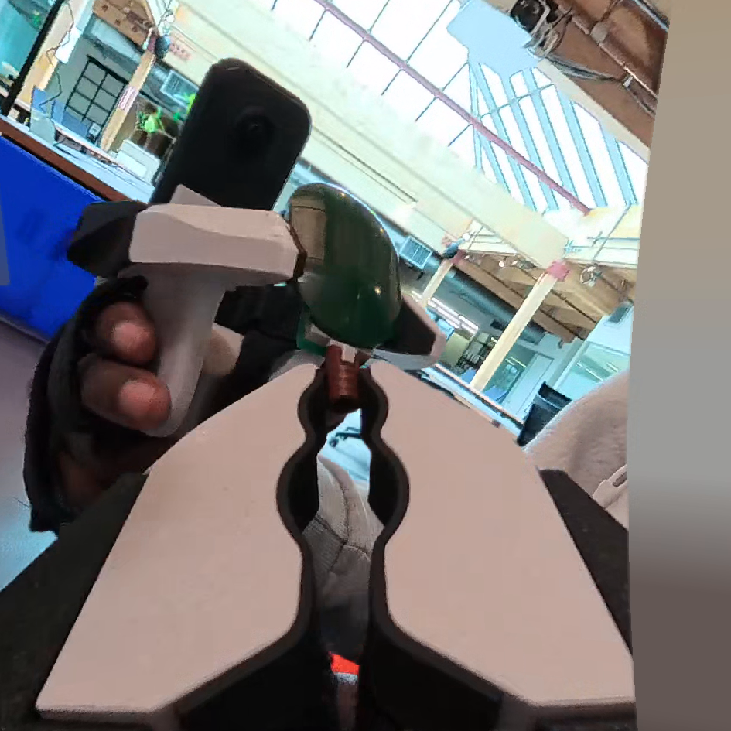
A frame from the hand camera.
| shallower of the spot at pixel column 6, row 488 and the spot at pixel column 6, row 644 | spot at pixel column 6, row 644 |
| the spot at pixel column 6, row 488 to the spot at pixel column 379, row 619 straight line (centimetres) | 24.5 |
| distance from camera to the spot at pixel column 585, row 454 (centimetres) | 34.1 |
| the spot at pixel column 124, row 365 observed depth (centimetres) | 16.7 |
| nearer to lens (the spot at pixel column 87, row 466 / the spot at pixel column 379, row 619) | spot at pixel column 379, row 619 |
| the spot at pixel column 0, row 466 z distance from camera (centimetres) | 27.3 |
